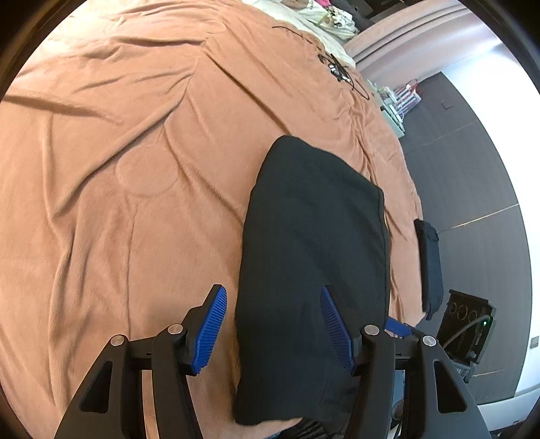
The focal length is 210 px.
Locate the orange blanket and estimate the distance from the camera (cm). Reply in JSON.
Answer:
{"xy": [118, 176], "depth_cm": 12.4}

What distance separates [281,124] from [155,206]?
0.641ft

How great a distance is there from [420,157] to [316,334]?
5.525ft

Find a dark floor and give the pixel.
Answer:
(472, 203)

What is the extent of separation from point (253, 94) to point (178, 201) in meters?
0.191

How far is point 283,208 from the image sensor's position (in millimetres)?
178

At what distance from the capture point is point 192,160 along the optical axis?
0.546ft

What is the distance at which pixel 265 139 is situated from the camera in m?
0.227

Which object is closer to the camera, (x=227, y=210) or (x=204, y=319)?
(x=204, y=319)

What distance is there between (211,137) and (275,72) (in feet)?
0.751

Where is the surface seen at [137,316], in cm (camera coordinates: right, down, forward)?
(-8.8, 5.4, 10.9)

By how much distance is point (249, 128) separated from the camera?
0.218m

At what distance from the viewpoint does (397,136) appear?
52.43 inches

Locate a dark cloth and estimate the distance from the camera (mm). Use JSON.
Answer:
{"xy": [430, 267], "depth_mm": 487}

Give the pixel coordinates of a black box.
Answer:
[467, 324]

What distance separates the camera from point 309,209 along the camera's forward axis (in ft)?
0.620

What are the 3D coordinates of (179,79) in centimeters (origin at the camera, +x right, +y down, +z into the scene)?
(-10.7, -18.0, 17.7)

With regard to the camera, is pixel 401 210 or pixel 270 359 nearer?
pixel 270 359

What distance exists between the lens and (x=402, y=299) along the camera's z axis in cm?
34.0

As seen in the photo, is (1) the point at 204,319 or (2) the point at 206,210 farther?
(2) the point at 206,210

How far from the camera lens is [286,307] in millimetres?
148
